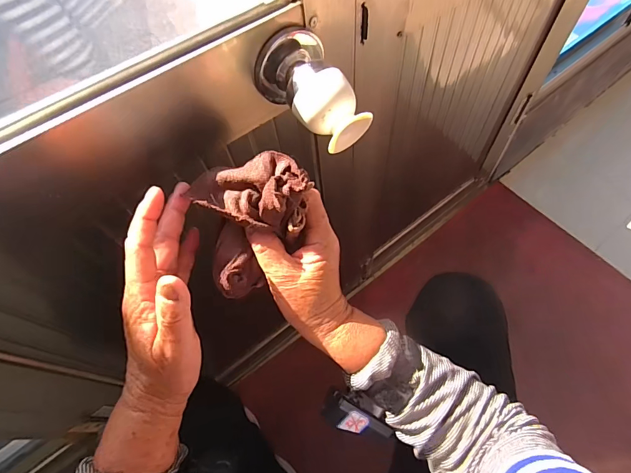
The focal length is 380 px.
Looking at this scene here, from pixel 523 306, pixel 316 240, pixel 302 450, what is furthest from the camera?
pixel 523 306

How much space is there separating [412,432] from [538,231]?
90.8 cm

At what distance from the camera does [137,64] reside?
30.1 centimetres

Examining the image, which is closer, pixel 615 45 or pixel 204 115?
pixel 204 115

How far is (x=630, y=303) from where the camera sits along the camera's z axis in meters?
1.00

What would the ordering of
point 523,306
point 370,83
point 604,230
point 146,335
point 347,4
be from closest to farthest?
point 146,335
point 347,4
point 370,83
point 523,306
point 604,230

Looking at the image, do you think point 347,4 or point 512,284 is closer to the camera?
point 347,4

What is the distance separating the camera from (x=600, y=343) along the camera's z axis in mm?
986

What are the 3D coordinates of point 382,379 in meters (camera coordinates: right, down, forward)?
(0.061, 0.128, 0.334)

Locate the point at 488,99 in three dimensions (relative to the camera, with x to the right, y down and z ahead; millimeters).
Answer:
(361, -286, 766)

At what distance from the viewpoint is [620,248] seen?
132.0cm

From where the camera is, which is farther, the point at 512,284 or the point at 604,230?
the point at 604,230

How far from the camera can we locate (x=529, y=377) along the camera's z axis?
3.278ft

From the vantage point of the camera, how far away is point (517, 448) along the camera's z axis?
303mm

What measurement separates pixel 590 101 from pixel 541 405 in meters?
1.11

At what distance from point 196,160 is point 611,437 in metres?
1.14

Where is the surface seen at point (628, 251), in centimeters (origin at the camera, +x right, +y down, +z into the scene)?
(112.5, 5.5, 128.9)

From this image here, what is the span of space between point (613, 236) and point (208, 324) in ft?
4.52

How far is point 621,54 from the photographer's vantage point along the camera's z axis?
1.16 m

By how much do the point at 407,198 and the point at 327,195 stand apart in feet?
1.25

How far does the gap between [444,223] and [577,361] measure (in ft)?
1.70

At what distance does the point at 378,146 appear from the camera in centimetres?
59.3

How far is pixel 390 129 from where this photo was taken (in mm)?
591
